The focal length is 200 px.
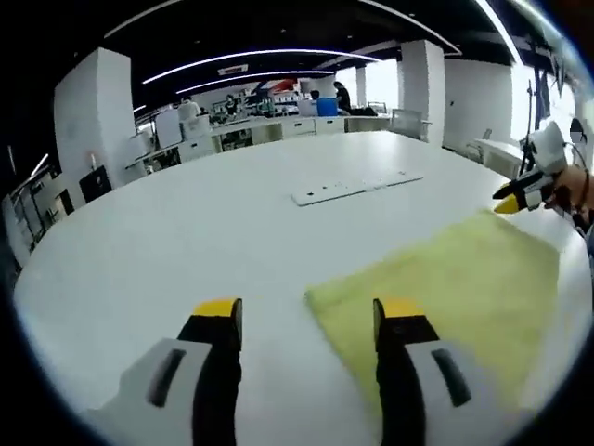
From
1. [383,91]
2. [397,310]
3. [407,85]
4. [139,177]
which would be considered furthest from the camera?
[383,91]

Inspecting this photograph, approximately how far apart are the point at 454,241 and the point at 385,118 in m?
2.813

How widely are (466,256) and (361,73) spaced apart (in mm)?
6855

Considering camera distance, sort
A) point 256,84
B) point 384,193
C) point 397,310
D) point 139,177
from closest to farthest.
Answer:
point 397,310 < point 384,193 < point 139,177 < point 256,84

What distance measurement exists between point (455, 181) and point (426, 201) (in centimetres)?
18.1

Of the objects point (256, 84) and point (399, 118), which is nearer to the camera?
point (399, 118)

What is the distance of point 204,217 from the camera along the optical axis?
31.0cm

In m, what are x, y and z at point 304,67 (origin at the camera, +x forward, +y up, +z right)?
(5.134, 5.125, -0.031)

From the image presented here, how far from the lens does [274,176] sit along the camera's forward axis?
44.4cm

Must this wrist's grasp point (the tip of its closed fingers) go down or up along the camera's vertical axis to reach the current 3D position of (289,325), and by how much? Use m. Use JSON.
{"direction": "down", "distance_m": 0.039}

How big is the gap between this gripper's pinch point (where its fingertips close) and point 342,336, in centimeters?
5.3

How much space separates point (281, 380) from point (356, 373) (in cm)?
5.5

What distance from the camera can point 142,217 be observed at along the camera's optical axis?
1.114 ft

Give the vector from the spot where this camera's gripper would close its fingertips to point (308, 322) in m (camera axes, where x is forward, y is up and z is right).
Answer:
(0.026, -0.036, 0.005)

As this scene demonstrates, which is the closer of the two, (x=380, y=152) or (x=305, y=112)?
(x=380, y=152)

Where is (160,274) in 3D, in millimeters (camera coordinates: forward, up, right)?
(198, -72, -192)

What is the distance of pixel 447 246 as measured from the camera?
0.198 meters

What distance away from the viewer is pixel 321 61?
16.397ft

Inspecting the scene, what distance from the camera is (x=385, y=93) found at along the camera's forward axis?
14.306 feet

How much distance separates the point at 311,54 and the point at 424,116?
3999mm

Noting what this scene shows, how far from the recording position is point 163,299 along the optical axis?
16.6 centimetres

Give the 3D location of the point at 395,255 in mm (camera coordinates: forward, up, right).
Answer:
(203, -40, 102)

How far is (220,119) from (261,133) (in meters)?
1.293

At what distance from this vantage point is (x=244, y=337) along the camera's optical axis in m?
0.138

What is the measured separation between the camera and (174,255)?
229mm

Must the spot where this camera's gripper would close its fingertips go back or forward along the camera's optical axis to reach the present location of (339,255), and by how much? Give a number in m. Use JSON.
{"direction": "forward", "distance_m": 0.092}

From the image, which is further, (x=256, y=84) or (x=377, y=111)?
(x=256, y=84)
